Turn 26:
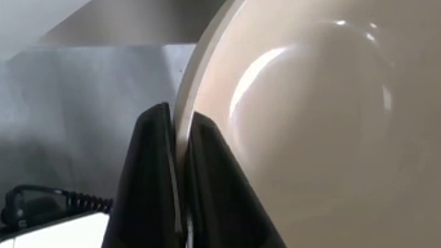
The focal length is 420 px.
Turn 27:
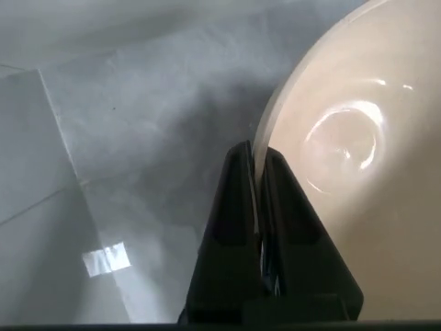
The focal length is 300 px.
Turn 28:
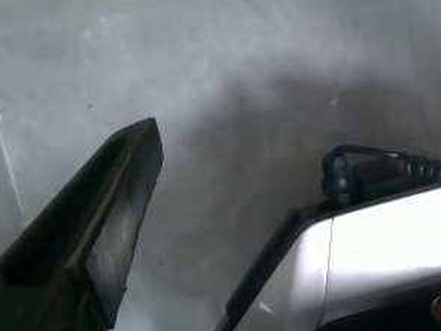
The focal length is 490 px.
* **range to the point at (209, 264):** 68 centimeters
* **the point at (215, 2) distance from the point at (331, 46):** 16 centimeters
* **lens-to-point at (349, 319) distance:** 43 centimeters
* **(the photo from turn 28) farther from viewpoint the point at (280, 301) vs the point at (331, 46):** the point at (331, 46)
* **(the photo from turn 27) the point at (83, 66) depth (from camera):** 56 centimeters
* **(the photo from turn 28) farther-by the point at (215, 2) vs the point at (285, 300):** 18 centimeters
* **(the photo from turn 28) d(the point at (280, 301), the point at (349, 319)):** 7 centimeters
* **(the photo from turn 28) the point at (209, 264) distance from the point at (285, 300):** 26 centimeters
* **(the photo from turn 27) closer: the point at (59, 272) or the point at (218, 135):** the point at (59, 272)
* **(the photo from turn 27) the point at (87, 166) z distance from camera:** 61 centimeters
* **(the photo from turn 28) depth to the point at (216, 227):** 67 centimeters
